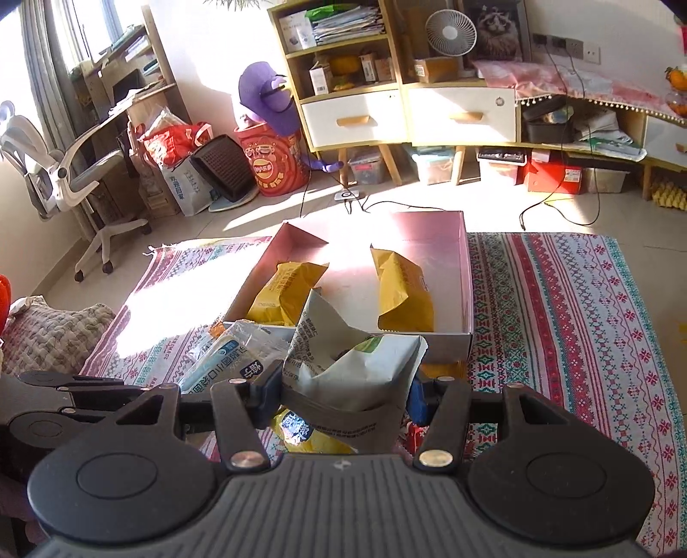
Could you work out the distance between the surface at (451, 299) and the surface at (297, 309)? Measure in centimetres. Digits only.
16.7
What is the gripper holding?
A crumpled white packet
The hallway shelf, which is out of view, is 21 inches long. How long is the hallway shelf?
The hallway shelf is 21 inches long.
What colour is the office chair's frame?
White
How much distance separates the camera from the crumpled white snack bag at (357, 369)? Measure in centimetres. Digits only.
12.0
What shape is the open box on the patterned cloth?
Rectangular
